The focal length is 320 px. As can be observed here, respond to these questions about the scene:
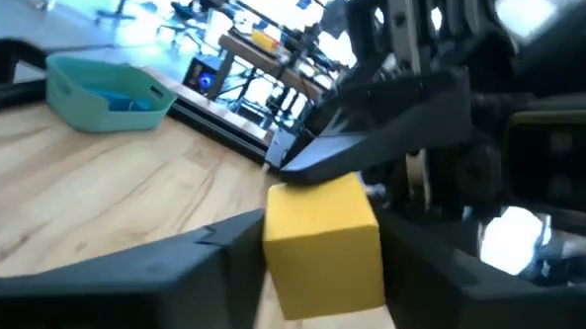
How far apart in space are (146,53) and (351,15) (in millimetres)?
3673

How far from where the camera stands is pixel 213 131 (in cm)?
57.9

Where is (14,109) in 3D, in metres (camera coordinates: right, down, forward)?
(-0.329, -0.065, 0.372)

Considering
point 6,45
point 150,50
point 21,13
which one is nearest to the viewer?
point 6,45

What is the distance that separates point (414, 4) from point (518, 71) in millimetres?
85

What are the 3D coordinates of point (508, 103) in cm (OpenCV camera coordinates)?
(10.2, -2.9, 15.1)

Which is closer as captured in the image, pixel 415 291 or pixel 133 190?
pixel 415 291

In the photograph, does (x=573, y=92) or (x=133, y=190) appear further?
(x=133, y=190)

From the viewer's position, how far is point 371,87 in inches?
5.78

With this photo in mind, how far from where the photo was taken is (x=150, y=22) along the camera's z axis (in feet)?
13.313

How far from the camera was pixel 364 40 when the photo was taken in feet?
0.548

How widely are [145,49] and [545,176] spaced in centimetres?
385.3

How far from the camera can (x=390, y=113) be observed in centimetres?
14.1

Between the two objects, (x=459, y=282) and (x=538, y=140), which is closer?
(x=459, y=282)

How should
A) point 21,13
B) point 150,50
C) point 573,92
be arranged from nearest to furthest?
1. point 573,92
2. point 21,13
3. point 150,50

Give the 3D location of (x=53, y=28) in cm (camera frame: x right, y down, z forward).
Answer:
(-200.5, -114.3, 265.8)

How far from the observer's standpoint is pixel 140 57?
10.226ft

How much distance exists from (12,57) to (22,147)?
0.180m

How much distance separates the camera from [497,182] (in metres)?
0.144

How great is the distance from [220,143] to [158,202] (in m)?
0.229

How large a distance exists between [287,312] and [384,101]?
97 millimetres

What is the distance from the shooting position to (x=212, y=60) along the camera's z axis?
2.566 metres

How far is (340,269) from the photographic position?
8.8cm
